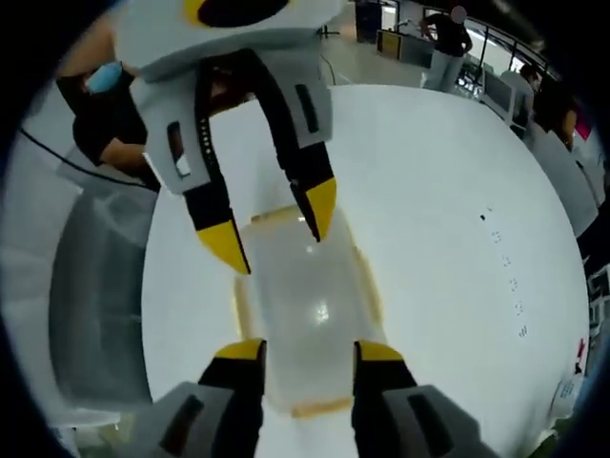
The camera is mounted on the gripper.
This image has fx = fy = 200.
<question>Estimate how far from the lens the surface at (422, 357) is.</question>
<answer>177mm</answer>
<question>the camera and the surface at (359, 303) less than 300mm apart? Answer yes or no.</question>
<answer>yes</answer>
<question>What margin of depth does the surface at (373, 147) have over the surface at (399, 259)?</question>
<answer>83mm</answer>
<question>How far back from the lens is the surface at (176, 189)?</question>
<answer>80mm</answer>
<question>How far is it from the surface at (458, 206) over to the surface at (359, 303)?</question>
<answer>225mm</answer>
